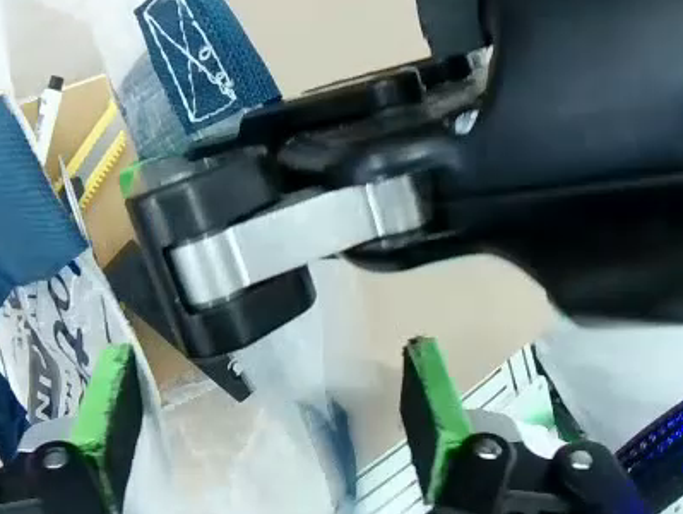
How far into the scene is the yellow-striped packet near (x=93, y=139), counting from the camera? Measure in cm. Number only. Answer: 38.1
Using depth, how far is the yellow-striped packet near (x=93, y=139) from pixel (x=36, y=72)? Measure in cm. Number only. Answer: 6.0
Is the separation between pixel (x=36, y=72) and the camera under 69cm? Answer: yes
